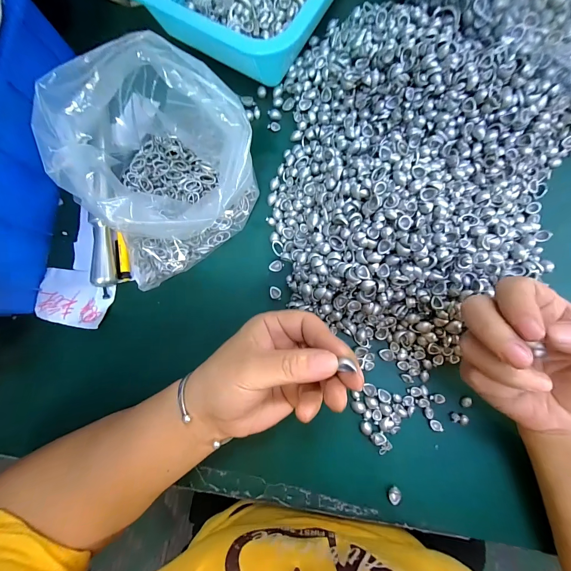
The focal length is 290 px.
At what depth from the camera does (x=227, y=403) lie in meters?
0.182

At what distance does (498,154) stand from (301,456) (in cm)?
31.4

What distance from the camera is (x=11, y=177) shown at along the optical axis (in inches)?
9.66

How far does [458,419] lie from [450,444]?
0.077 feet

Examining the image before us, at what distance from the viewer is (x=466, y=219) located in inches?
9.42

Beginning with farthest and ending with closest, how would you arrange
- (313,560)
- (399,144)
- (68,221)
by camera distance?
(68,221), (399,144), (313,560)

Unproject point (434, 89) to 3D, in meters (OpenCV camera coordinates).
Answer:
(0.126, -0.165, 0.245)

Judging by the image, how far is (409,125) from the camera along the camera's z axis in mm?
255

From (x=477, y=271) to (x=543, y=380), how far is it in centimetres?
10.2

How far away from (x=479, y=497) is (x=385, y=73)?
376mm

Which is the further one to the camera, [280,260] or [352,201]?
[280,260]

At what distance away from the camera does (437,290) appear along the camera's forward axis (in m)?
0.239

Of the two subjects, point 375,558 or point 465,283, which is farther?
point 465,283

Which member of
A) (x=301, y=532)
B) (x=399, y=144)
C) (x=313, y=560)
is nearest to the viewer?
(x=313, y=560)

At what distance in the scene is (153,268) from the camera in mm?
273

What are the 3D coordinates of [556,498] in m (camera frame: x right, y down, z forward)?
(0.191, 0.150, 0.205)

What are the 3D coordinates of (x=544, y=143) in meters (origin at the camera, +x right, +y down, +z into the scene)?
(0.230, -0.126, 0.258)

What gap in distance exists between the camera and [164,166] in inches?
10.34

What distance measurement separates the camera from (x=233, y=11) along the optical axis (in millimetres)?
290

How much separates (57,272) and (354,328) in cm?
29.1

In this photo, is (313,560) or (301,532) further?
(301,532)

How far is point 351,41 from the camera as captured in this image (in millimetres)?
265

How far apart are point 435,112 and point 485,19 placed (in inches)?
3.37
